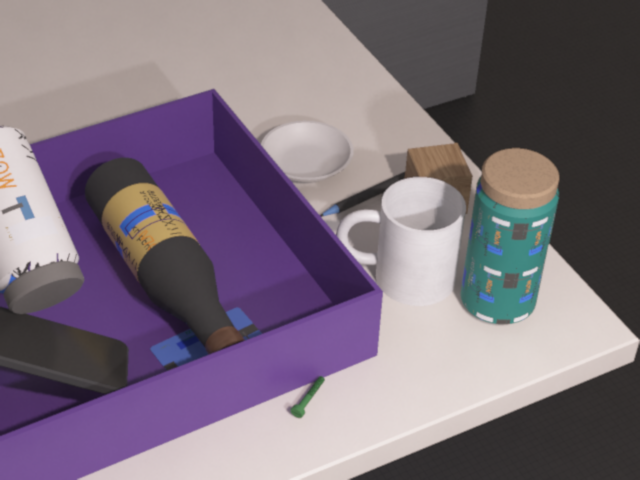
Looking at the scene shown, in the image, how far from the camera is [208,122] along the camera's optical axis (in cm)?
120.6

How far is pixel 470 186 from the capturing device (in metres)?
1.159

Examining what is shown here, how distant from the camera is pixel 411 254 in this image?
1.056 metres

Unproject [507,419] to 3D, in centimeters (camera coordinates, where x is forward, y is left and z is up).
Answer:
(202.7, -29.7, -28.5)

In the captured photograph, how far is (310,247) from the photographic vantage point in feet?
3.589

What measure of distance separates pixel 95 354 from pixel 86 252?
16.4cm

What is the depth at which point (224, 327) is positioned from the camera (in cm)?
100.5

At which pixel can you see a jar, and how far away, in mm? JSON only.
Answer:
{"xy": [31, 233], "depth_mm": 968}

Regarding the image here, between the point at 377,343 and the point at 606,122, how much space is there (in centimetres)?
167.8

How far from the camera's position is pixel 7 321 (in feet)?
3.216

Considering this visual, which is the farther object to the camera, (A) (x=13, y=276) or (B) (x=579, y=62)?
(B) (x=579, y=62)

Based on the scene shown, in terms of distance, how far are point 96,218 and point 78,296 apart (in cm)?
9.9

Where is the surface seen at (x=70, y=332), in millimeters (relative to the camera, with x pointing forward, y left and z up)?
(1002, 195, -72)

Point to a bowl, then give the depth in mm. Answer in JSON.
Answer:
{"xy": [309, 150], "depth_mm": 1238}

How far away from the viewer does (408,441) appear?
1.002 meters

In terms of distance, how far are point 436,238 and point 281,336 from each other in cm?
16.2

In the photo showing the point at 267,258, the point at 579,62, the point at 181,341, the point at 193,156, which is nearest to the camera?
the point at 181,341

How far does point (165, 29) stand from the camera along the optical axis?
54.70 inches

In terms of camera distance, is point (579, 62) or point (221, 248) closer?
point (221, 248)
